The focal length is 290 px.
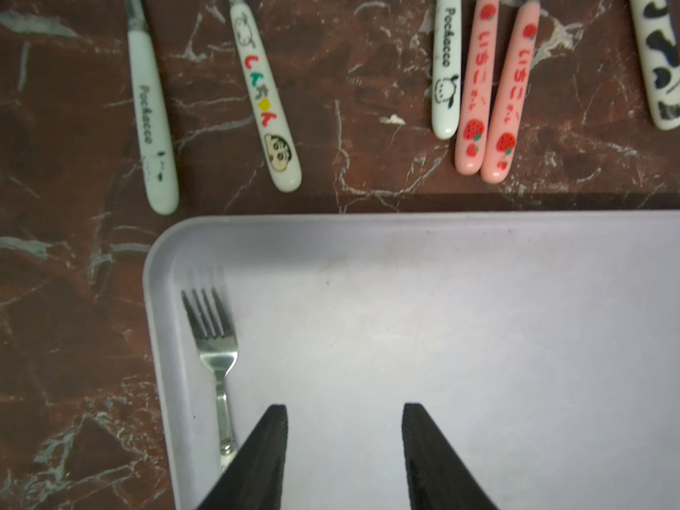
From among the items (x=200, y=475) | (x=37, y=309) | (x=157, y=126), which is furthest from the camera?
(x=200, y=475)

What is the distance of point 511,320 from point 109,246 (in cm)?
24.2

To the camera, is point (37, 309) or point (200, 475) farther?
point (200, 475)

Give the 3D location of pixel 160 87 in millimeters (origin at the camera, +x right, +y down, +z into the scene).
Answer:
(-87, -76, 140)

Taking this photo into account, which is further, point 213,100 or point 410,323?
point 410,323

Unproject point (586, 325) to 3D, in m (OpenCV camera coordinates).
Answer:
(0.162, 0.043, 0.184)

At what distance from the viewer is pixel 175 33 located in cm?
14.3

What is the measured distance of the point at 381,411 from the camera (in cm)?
18.7

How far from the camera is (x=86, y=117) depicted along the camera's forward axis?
14.7cm

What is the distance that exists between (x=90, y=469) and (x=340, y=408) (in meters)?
0.165

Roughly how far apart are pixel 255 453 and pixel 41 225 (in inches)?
6.83

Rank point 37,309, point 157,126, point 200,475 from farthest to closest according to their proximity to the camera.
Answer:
point 200,475 > point 37,309 > point 157,126

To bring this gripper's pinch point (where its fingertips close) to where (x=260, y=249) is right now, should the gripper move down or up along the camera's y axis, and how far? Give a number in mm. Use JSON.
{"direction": "up", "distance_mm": 53}

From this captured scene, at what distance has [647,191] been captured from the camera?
6.81 inches

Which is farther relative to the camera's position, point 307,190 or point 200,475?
point 200,475

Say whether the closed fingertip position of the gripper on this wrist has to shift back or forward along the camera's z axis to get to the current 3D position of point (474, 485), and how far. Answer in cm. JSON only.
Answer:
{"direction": "back", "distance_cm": 3.3}

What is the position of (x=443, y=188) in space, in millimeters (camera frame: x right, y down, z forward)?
(60, -36, 165)

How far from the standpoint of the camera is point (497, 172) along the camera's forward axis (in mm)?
154

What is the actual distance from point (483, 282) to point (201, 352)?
0.173 metres

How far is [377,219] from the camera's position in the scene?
0.498ft

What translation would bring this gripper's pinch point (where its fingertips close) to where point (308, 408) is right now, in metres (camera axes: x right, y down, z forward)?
(-0.021, 0.042, 0.087)

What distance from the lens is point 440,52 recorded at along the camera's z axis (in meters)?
0.144

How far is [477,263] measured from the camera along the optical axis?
17.1 centimetres

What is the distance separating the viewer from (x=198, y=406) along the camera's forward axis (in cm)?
17.7

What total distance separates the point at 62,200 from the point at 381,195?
0.172 metres

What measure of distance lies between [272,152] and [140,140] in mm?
62

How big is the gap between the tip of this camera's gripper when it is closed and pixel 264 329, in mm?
89
